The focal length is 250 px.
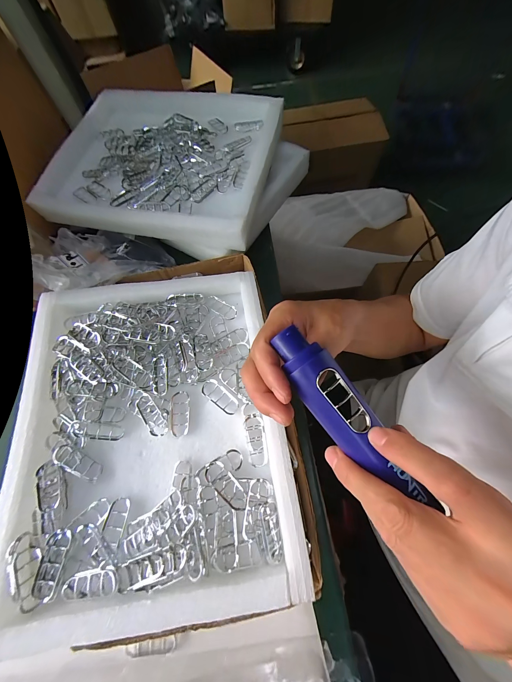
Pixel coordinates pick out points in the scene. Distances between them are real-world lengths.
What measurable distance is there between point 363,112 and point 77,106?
4.492 ft

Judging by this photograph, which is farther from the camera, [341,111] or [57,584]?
[341,111]

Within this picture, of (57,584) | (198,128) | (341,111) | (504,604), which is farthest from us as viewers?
(341,111)

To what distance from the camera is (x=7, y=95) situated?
423 millimetres

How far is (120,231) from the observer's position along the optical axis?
1.300 feet

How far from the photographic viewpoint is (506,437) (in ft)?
0.755

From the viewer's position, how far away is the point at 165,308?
0.330 metres

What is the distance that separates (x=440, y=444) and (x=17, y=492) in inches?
17.45

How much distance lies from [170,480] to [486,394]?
327 mm

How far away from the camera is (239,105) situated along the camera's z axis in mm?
422

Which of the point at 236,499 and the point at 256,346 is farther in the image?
the point at 236,499

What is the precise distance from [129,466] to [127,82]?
53.50 inches

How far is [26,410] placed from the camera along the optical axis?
0.271m

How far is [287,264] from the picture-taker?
81.2 cm

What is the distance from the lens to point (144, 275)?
0.380m

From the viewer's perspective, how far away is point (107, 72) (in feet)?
2.969

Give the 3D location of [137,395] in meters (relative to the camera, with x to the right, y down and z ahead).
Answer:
(-0.144, 0.066, 0.298)

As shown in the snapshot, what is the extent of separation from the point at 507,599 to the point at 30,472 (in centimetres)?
37.2

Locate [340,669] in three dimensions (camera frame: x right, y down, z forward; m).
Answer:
(0.079, 0.307, 0.230)

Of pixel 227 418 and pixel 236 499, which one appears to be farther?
pixel 227 418

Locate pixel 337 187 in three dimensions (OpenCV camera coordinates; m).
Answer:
(0.477, -0.897, 1.437)

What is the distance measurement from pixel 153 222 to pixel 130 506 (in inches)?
14.06

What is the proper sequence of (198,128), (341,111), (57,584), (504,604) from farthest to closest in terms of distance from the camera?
1. (341,111)
2. (198,128)
3. (57,584)
4. (504,604)
